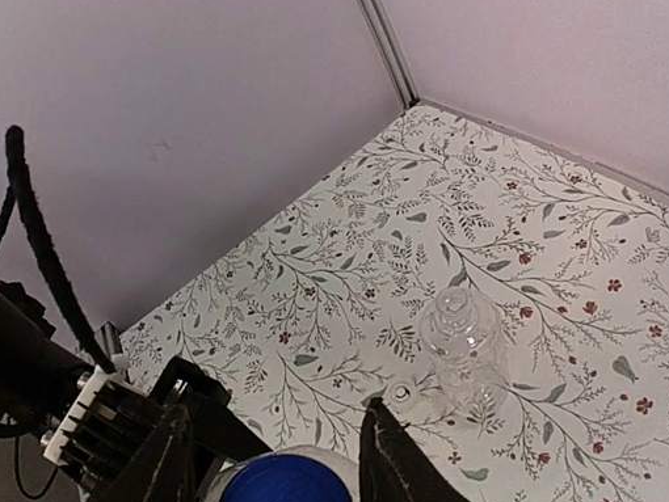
From this camera angle, which side of the bottle at (x=461, y=333) should you avoid searching to find the blue cap at (x=281, y=482): left or right? right
If I put my fingers on the left side of the bottle at (x=461, y=333), from the camera's view, are they between the bottle at (x=461, y=333) and the blue cap at (x=281, y=482)? yes
